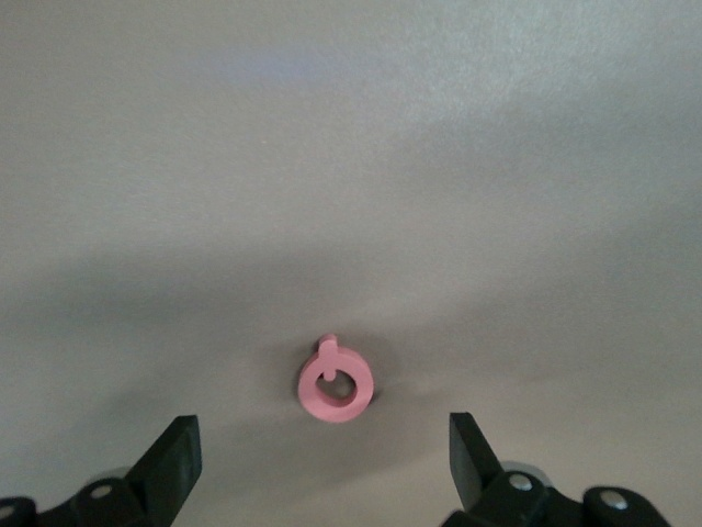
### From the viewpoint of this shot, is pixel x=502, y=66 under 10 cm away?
no

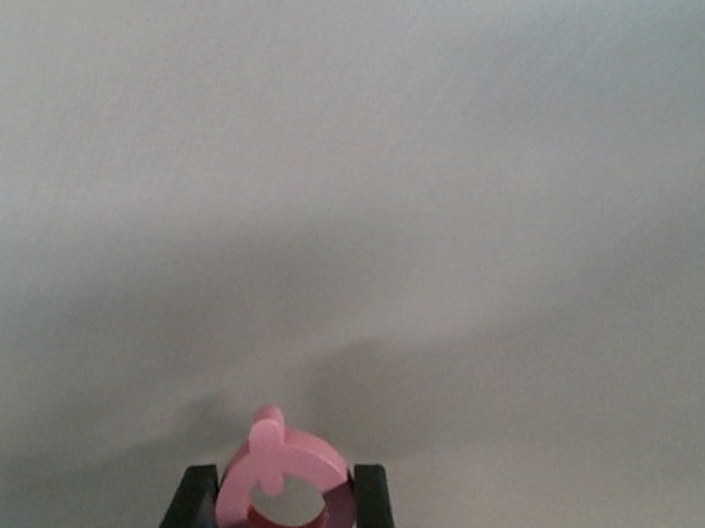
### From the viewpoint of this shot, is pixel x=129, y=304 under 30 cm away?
yes

